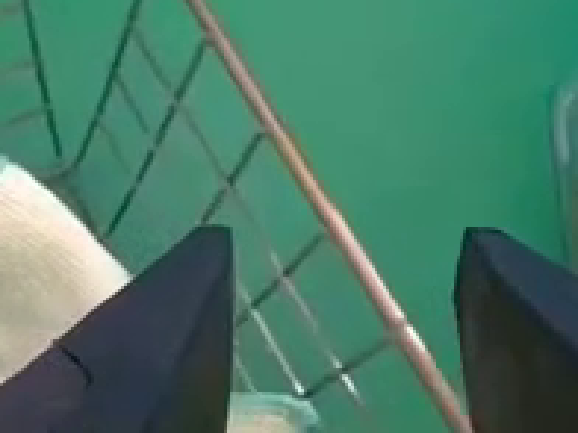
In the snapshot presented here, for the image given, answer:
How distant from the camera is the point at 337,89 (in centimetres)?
38.2

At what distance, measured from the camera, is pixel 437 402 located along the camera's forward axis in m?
0.221

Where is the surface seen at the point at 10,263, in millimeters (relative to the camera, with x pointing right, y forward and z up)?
(-86, 292, -14)

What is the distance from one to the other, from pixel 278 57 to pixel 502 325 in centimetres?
30.3

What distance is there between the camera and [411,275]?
14.27 inches

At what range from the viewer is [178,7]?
15.02 inches

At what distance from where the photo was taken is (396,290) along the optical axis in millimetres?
360

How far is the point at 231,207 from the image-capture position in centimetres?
35.7

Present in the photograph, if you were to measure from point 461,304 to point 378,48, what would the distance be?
0.982ft

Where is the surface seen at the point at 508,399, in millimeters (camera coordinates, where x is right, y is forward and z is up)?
(20, 90, -16)

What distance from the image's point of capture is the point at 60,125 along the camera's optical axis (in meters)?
0.357

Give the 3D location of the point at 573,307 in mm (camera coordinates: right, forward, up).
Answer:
(24, 85, -8)

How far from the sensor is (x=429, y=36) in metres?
0.398

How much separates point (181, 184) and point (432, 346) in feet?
0.357

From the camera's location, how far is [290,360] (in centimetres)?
34.4
